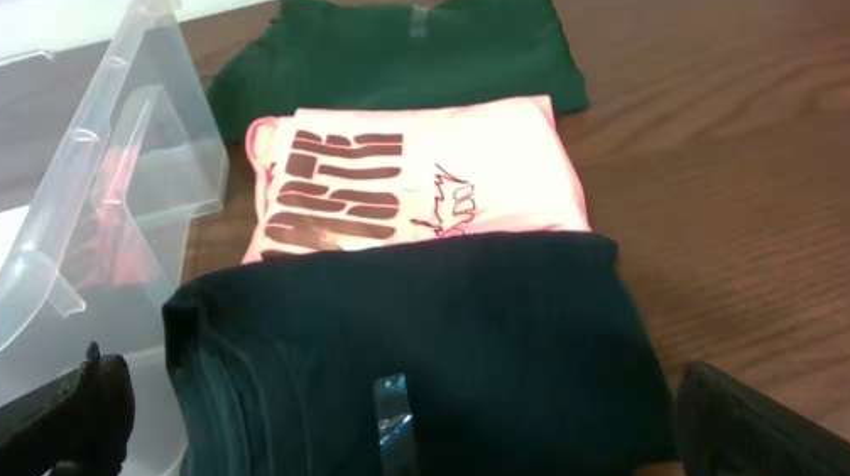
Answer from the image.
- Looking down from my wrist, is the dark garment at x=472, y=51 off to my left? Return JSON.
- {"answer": false}
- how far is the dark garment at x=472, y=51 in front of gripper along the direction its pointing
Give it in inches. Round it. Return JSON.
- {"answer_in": 13}
